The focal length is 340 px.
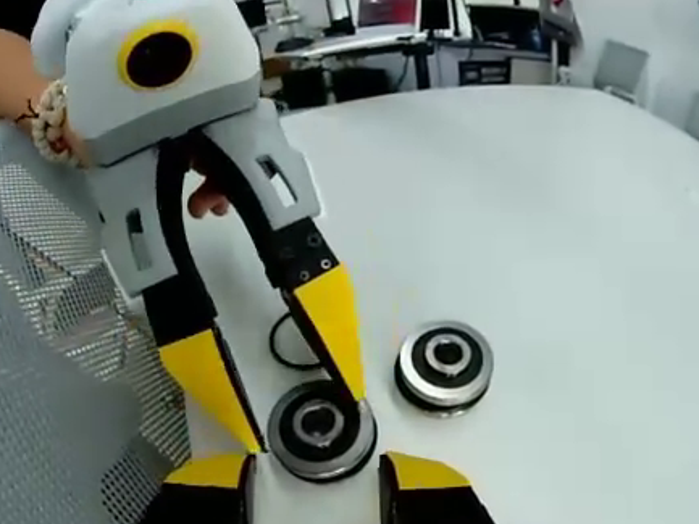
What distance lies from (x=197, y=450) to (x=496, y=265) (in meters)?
0.20

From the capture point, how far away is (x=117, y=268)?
0.11 m

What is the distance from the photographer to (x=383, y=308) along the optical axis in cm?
18.8

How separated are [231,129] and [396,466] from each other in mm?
140

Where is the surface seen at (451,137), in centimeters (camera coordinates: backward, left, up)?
(-38.9, -12.6, 15.3)

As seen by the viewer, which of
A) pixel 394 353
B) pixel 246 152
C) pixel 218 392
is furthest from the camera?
pixel 394 353

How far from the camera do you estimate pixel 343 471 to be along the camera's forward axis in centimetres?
10.8

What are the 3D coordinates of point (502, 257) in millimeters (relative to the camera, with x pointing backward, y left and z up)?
(-212, -102, 4)

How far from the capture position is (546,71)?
6.068 feet

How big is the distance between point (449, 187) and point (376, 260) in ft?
0.38

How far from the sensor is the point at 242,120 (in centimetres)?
13.4

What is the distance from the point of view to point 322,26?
4.61 metres

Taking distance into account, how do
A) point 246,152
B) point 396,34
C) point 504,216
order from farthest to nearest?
point 396,34
point 504,216
point 246,152

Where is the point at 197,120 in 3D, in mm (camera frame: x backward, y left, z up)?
(-121, 60, 59)

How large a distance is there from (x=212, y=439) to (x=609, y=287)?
0.25 metres

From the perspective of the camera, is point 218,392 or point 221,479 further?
point 218,392

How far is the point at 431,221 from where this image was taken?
0.821 feet

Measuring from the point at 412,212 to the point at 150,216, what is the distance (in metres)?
0.20

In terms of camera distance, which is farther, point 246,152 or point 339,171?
point 339,171

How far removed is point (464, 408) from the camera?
130 mm

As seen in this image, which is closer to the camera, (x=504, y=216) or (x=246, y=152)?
(x=246, y=152)

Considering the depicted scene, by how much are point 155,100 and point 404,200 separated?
0.693 ft

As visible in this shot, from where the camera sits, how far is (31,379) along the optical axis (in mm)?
107
